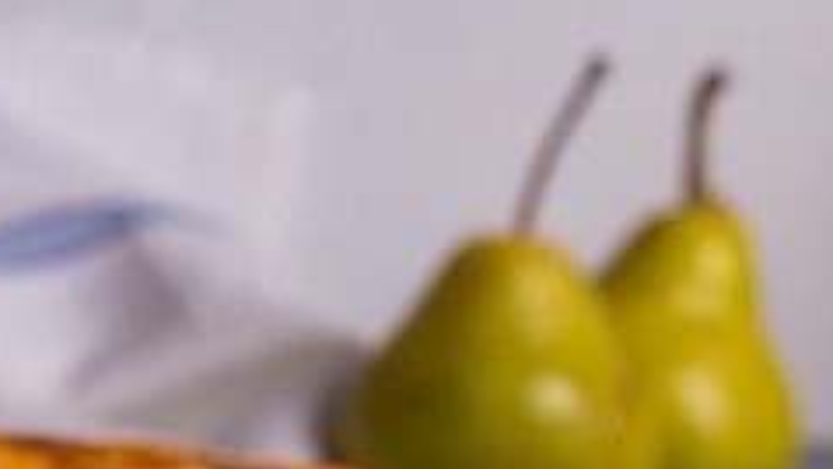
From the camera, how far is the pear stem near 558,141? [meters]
1.23
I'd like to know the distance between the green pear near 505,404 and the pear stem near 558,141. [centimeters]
9
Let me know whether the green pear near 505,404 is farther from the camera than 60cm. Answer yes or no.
yes
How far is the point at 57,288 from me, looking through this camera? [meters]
1.27
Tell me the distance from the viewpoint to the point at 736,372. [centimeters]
124
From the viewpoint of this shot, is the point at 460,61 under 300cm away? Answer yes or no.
yes
